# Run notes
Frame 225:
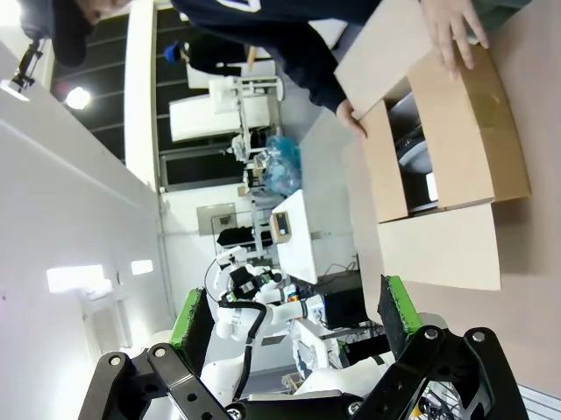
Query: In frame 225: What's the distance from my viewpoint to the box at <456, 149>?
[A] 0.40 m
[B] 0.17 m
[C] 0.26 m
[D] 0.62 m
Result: A
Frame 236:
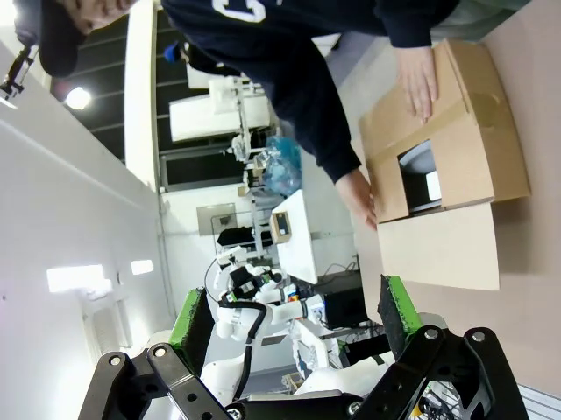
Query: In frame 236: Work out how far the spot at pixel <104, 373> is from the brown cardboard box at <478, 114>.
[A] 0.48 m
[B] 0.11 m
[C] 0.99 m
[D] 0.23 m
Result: A
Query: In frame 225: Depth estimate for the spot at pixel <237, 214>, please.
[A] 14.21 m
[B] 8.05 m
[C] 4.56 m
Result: C
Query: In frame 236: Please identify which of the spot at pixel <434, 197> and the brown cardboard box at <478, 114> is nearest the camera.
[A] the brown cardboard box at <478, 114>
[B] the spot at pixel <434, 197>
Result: A
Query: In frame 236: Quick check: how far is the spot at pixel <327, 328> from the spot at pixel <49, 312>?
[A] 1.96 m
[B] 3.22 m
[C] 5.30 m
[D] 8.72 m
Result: A
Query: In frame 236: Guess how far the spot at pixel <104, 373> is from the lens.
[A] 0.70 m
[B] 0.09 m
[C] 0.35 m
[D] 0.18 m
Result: B
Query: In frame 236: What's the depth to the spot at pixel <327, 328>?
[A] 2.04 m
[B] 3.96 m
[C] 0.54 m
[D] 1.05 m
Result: A
